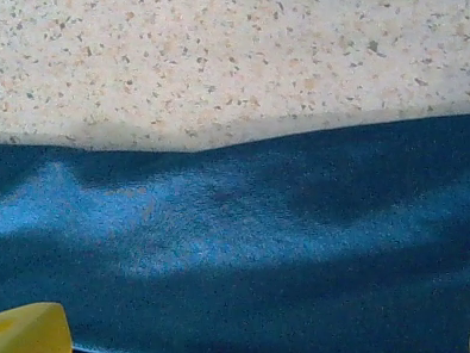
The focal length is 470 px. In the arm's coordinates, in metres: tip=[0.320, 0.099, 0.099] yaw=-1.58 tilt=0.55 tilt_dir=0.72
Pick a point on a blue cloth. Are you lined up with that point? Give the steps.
Blue cloth: at (290, 284)
Spot straight below the gripper: (354, 234)
Gap right in the image ~ -0.026 m
Gap up in the image ~ -0.022 m
Image right, in the arm's axes = (cos(yaw), sin(yaw)) = (cos(-1.58), sin(-1.58)) = (-0.009, -1.000)
Image up, in the arm's axes = (-sin(yaw), cos(yaw)) = (1.000, -0.009)
Move = gap right * image right + gap up * image up = -0.026 * (-0.009, -1.000) + (-0.022) * (1.000, -0.009) = (-0.022, 0.026) m
Target = tip + move = (0.320, 0.099) + (-0.022, 0.026) = (0.298, 0.125) m
Distance to move = sqrt((-0.022)**2 + 0.026**2) = 0.034 m
Lined up (within 0.02 m)? 0.034 >= 0.02, so no
